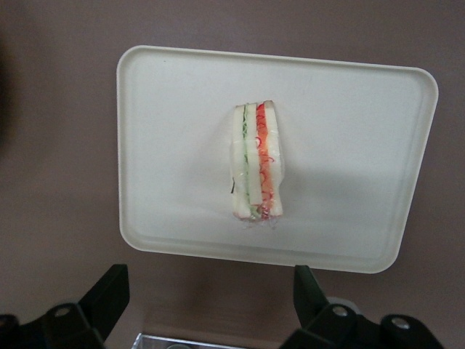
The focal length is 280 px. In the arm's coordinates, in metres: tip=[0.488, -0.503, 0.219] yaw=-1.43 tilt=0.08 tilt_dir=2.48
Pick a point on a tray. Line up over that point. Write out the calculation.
Tray: at (354, 120)
Spot straight below the gripper: (233, 185)
Gap right in the picture ~ 0.147 m
Gap up in the picture ~ 0.079 m
Picture right, in the arm's axes = (cos(yaw), sin(yaw)) = (cos(-1.43), sin(-1.43)) = (0.140, -0.990)
Picture up, in the arm's axes = (-sin(yaw), cos(yaw)) = (0.990, 0.140)
Move = gap right * picture right + gap up * picture up = 0.147 * (0.140, -0.990) + 0.079 * (0.990, 0.140) = (0.099, -0.134) m
Target = tip + move = (0.488, -0.503) + (0.099, -0.134) = (0.587, -0.637) m
Distance to move = sqrt(0.099**2 + (-0.134)**2) = 0.167 m
Lined up to begin with (within 0.02 m)? 0.167 >= 0.02, so no
